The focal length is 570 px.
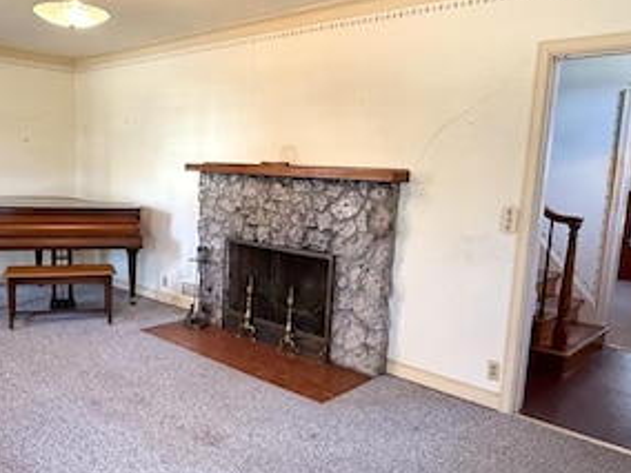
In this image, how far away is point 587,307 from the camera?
5275 mm

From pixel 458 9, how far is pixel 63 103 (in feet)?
14.1

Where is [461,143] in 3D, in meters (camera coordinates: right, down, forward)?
(0.80, -0.53, 3.44)

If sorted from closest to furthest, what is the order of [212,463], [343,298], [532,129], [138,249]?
[212,463]
[532,129]
[343,298]
[138,249]

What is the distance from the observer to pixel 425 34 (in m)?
3.51

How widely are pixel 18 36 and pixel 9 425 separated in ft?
12.0

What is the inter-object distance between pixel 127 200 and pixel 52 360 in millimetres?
2365

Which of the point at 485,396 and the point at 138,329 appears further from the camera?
the point at 138,329

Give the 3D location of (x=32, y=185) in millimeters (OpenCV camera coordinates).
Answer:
(-3009, -537, 5723)

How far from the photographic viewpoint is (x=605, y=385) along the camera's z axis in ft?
13.0

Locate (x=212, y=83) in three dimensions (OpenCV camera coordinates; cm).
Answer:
(-88, -125, 466)

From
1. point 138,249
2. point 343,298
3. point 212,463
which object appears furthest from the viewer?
point 138,249

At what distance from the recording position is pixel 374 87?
3731 millimetres

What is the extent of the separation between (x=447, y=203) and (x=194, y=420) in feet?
6.25

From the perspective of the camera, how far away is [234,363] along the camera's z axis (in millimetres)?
3806

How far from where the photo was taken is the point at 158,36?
481 centimetres

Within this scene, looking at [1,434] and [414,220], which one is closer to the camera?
[1,434]

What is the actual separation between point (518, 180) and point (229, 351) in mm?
2164

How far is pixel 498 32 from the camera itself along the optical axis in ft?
10.7

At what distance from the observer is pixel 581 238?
5.40m

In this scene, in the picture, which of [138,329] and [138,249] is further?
[138,249]

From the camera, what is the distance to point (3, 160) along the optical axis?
546cm

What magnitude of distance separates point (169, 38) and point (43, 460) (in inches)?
144
